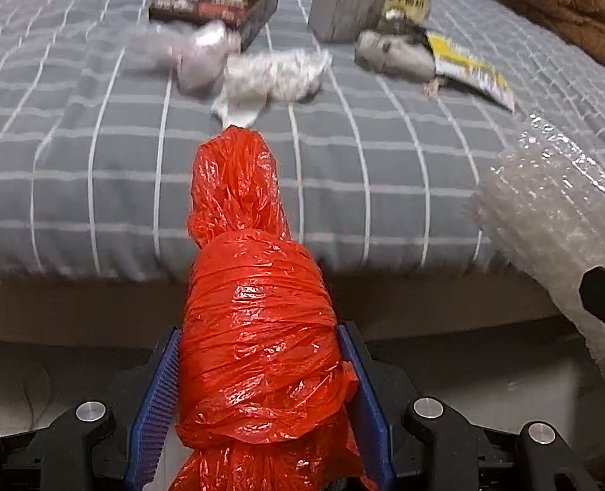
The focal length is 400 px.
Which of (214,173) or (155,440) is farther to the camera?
(214,173)

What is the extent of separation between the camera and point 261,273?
4.44 inches

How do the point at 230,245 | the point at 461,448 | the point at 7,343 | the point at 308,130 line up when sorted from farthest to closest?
the point at 7,343 > the point at 308,130 > the point at 230,245 > the point at 461,448

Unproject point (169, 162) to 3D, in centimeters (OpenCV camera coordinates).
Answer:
(-8.9, -5.6, 25.2)

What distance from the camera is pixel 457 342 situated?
777 millimetres

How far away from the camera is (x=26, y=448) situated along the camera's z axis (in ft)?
0.20

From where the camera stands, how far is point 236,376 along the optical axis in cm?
9.5

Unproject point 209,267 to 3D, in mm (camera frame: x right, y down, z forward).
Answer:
(-28, 7, 117)

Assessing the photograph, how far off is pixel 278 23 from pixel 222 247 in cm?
37.1

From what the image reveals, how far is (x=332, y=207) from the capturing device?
0.887 ft

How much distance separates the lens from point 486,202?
6.18 inches

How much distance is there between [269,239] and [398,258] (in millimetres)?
184

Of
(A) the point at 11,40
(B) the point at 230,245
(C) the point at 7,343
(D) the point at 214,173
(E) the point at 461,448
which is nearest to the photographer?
(E) the point at 461,448

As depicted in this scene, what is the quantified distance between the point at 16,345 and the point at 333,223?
0.71 m

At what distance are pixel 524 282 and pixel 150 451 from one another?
447mm

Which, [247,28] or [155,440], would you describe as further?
[247,28]

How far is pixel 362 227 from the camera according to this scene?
0.28m

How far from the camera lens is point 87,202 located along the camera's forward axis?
236 millimetres

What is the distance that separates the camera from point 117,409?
0.07 m

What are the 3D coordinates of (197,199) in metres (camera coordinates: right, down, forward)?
(-0.039, -0.017, 0.143)

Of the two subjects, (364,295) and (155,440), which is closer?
(155,440)

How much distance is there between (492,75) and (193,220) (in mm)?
380

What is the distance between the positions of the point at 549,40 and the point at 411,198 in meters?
0.64
